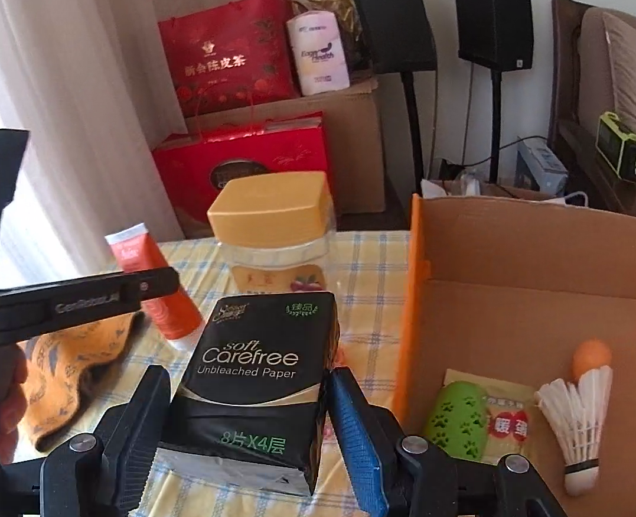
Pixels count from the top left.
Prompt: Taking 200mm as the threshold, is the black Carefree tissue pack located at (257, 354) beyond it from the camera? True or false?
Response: false

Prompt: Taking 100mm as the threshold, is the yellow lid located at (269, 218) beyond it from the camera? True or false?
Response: true

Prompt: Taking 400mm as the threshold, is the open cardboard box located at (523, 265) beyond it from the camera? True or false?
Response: false

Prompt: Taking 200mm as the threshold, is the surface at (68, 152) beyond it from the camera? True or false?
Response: true

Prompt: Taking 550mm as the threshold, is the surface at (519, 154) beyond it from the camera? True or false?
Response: true

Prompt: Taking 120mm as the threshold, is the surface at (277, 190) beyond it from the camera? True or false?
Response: true

